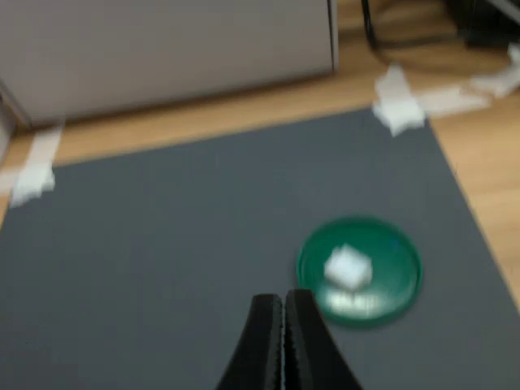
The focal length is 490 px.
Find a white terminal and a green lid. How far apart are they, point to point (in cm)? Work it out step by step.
White terminal: pixel (348, 267), depth ≈ 33.7 cm
Green lid: pixel (396, 253), depth ≈ 34.3 cm
Difference in the image plane ≈ 3.5 cm
Depth difference = 34.3 − 33.7 = 0.6 cm
Distance = √(difference in the image plane² + depth difference²) = √(3.5² + 0.6²) = 3.6 cm
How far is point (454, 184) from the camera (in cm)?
37.6
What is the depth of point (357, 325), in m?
0.319
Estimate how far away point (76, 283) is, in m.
0.384
